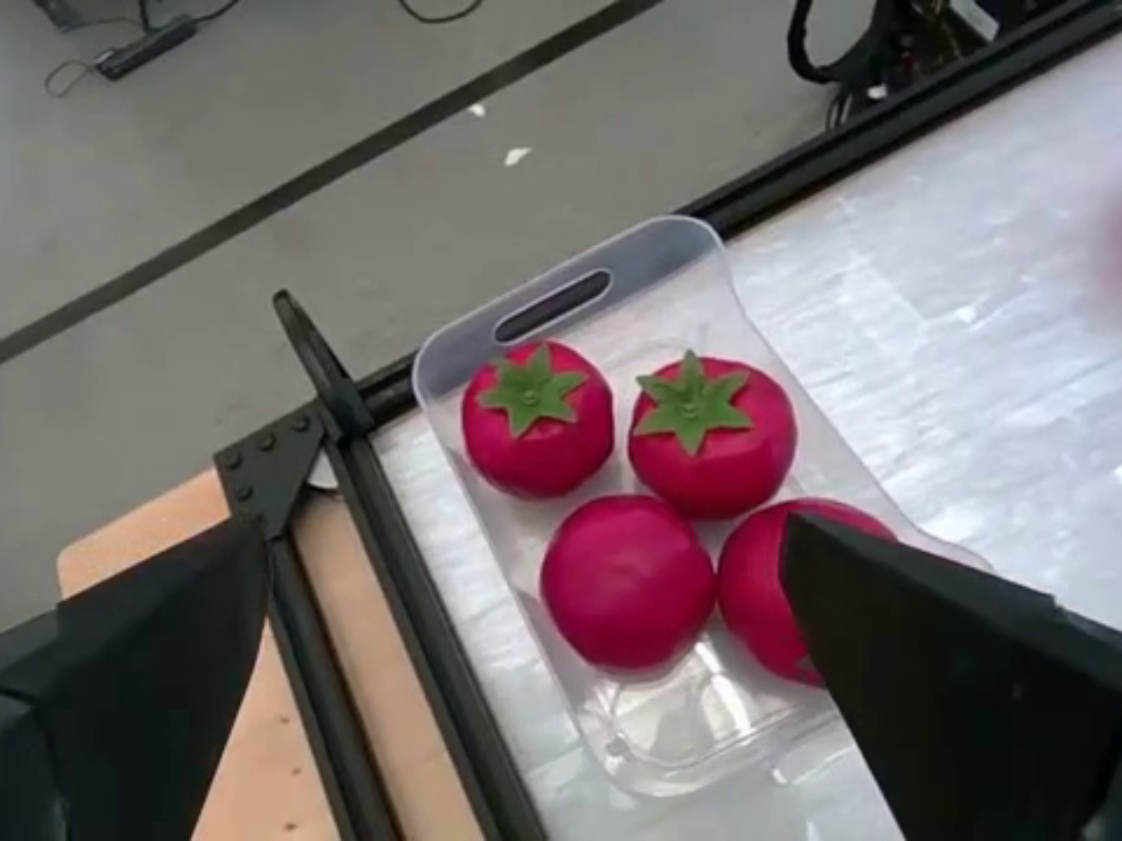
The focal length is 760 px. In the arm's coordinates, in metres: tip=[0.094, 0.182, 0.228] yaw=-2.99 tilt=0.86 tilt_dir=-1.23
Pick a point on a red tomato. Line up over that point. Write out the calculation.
Red tomato: at (536, 400)
Going straight down, the gripper lands at: (608, 733)
Error right in the image ≈ -0.014 m
Error up in the image ≈ 0.119 m
Image right, in the arm's axes = (cos(yaw), sin(yaw)) = (cos(-2.99), sin(-2.99)) = (-0.989, -0.151)
Image up, in the arm's axes = (-sin(yaw), cos(yaw)) = (0.151, -0.989)
Move = error right · image right + error up · image up = -0.014 · (-0.989, -0.151) + 0.119 · (0.151, -0.989) = (0.032, -0.116) m
New position = tip + move = (0.094, 0.182) + (0.032, -0.116) = (0.126, 0.066) m
Distance to move = √(0.032² + (-0.116)²) = 0.120 m
Already lined up (within 0.02 m)? 0.120 ≥ 0.02, so no
